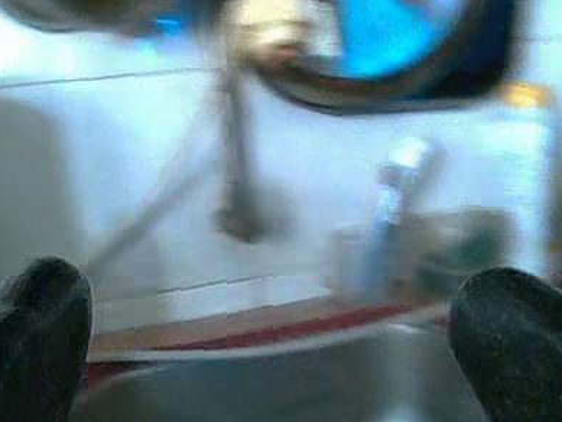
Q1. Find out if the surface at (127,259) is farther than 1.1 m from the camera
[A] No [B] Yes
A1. [A]

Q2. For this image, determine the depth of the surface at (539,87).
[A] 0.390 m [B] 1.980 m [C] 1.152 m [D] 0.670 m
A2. [D]

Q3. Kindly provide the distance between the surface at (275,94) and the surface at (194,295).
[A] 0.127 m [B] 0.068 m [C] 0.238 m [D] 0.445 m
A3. [C]

